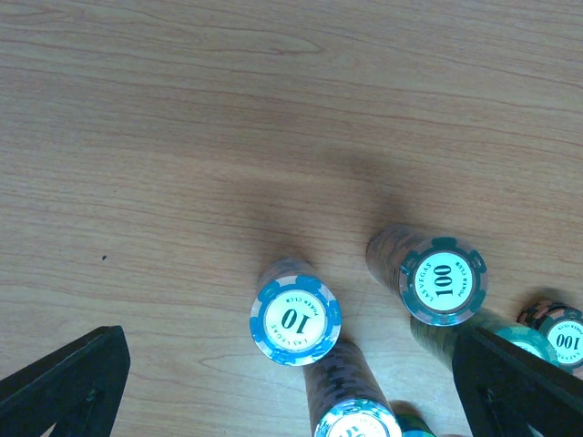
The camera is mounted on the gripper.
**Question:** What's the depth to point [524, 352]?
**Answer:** around 2.9 inches

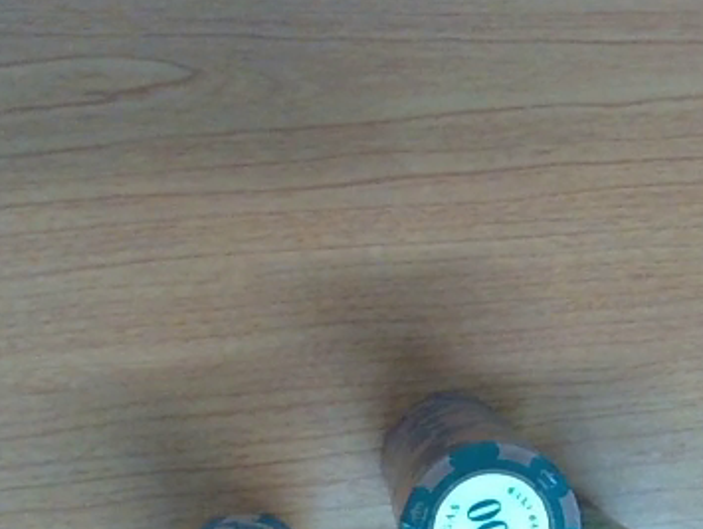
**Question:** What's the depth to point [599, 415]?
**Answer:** around 9.1 inches

